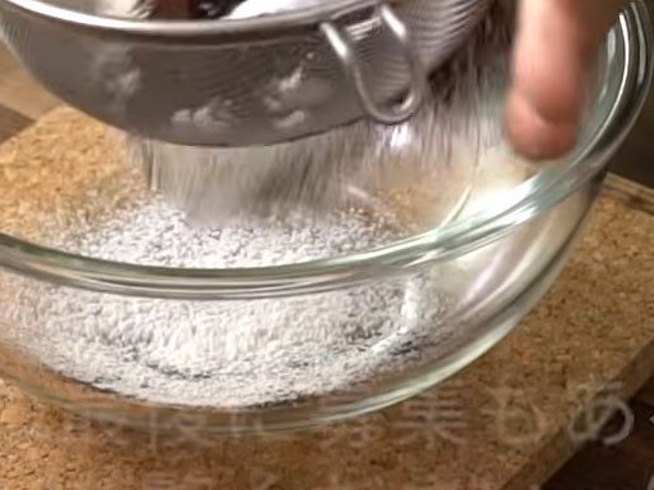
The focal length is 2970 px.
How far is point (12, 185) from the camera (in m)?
0.833
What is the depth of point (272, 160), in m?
0.776
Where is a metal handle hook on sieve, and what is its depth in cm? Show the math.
Location: (359, 76)
Edge pixels: (328, 21), (410, 116)
Apparent span = √((410 - 328)² + (116 - 21)²) = 125 px
Actual span ≈ 3.1 cm
Depth = focal length × actual span / apparent span = 2970 × 3.1 / 125 = 73.7 cm
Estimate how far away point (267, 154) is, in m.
0.774
